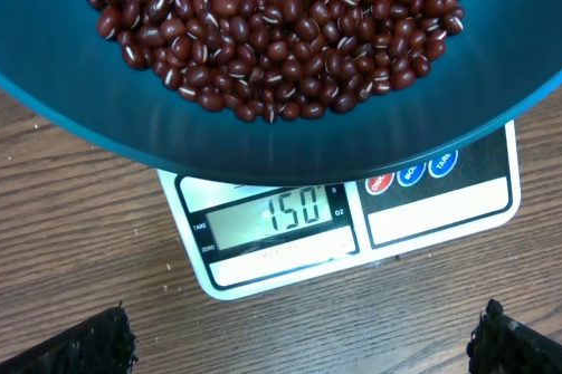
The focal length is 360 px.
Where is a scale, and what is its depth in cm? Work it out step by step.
Location: (270, 236)
Edges: (181, 237), (518, 190)
Size in pixels = √((518 − 181)² + (237 − 190)²) = 340 px
Physical size ≈ 15.3 cm
Depth = focal length × physical size ÷ size in pixels = 360 × 15.3 ÷ 340 = 16.2 cm
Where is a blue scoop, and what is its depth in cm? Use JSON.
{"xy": [30, 42], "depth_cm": 8.1}
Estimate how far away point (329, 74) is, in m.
0.121
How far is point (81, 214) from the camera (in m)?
0.171
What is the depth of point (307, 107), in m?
0.122
